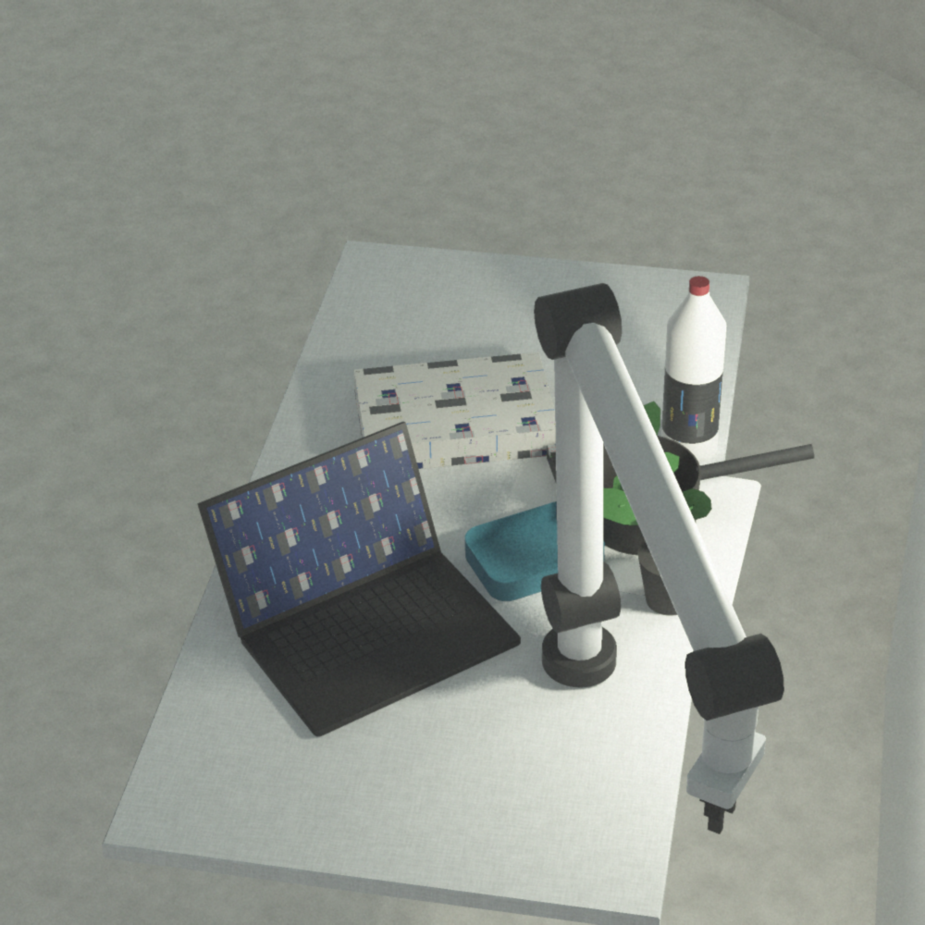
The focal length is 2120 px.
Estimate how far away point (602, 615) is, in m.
2.847
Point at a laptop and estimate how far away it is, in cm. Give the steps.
Pixel: (348, 582)
Edges: (299, 462), (406, 696)
Size in pixels = √((406 − 299)² + (696 − 462)²) = 257 px
Physical size ≈ 36.7 cm
Depth = focal length × physical size / size in pixels = 2120 × 36.7 / 257 = 302.7 cm
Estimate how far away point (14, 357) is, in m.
5.110
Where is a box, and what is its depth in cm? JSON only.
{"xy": [462, 408], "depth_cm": 330.9}
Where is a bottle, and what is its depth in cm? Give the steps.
Pixel: (694, 372)
Edges: (665, 367), (722, 370)
Size in pixels = √((722 − 665)² + (370 − 367)²) = 57 px
Physical size ≈ 8.6 cm
Depth = focal length × physical size / size in pixels = 2120 × 8.6 / 57 = 319.9 cm
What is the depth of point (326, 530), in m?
3.021
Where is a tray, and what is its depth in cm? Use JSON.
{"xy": [515, 552], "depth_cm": 312.0}
